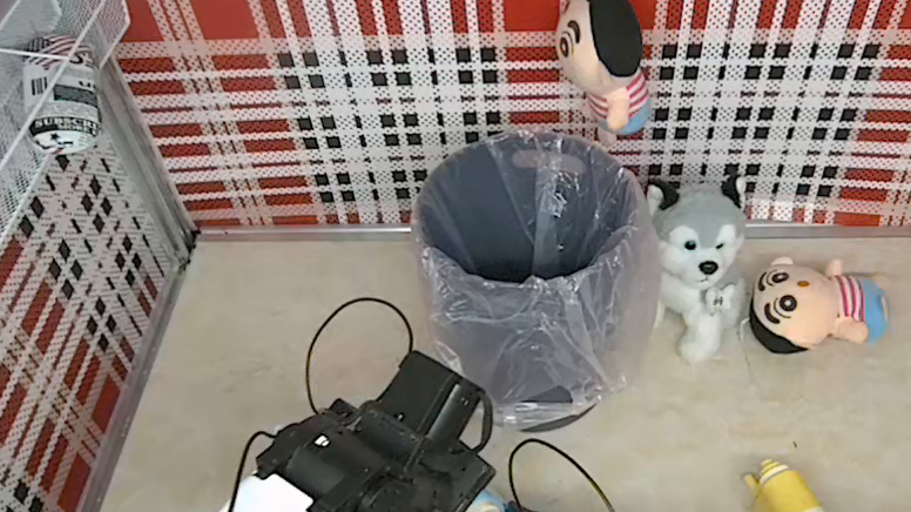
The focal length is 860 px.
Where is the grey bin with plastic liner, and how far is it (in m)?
(538, 254), 0.990 m
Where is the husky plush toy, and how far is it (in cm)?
(701, 229), 97.0 cm
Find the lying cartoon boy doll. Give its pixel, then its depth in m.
(796, 308), 1.042 m
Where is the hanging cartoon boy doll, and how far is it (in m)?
(602, 40), 0.921 m
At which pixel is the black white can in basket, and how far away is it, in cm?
(63, 96), 78.9 cm
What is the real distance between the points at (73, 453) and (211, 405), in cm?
16.2
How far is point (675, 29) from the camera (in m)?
1.047
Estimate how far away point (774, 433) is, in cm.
102.7
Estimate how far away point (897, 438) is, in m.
1.026
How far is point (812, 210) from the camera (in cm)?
127.1
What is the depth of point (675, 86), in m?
1.117
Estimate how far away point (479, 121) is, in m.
1.159
